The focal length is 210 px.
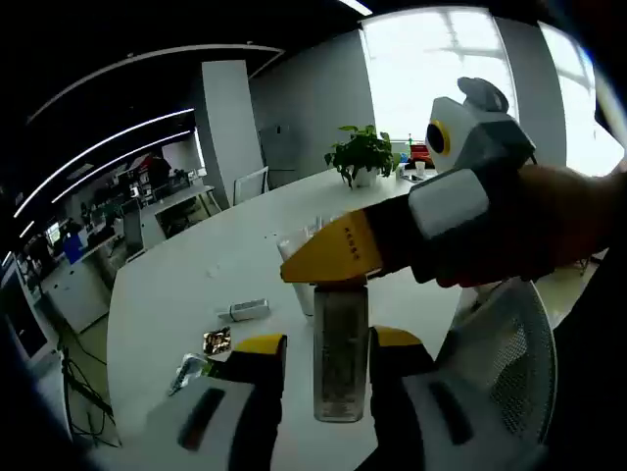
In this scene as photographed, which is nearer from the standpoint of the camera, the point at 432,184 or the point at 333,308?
the point at 432,184

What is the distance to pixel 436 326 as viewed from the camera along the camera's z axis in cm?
29.7

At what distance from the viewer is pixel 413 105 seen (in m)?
1.87

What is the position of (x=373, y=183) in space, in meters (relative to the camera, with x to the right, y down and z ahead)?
(0.308, -0.286, 1.082)

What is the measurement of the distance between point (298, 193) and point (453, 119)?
1.09 meters

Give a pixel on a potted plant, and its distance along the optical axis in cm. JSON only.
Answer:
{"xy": [362, 151], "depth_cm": 95.0}

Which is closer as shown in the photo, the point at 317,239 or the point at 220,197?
the point at 317,239

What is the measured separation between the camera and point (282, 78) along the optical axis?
2.70 m

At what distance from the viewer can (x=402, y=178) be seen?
46.06 inches

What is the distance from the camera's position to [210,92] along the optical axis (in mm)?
2052

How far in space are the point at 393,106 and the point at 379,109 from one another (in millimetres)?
191

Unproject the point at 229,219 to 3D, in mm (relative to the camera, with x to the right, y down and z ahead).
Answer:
(-446, -81, 984)

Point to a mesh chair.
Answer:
(500, 362)

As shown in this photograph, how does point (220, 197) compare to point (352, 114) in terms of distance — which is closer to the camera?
point (352, 114)

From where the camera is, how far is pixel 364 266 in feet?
0.25

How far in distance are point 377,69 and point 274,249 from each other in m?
2.59

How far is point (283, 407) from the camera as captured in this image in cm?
22.2

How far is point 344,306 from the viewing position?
0.331ft

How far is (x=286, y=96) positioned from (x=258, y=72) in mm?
970
